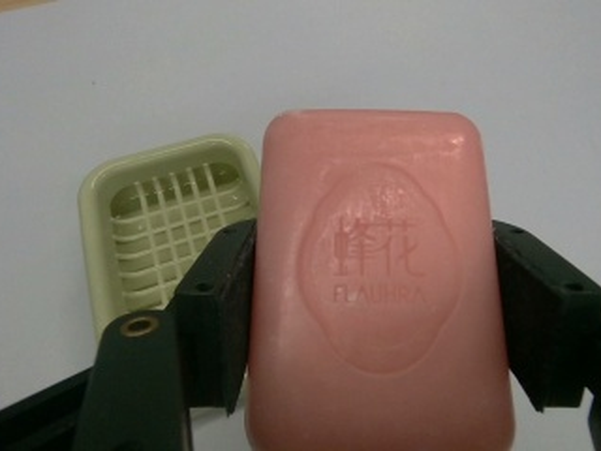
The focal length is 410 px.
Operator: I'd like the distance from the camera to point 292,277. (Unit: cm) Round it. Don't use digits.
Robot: seven centimetres
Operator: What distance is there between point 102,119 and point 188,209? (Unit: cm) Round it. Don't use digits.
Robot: ten centimetres
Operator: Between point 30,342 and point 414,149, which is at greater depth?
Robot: point 30,342
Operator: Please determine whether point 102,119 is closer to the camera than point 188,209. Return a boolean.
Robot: false
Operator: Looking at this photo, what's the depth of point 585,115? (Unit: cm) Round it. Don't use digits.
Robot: twenty-six centimetres
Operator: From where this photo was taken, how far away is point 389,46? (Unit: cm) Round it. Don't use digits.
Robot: twenty-eight centimetres
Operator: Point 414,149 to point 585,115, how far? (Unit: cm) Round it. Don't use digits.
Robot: twenty-five centimetres
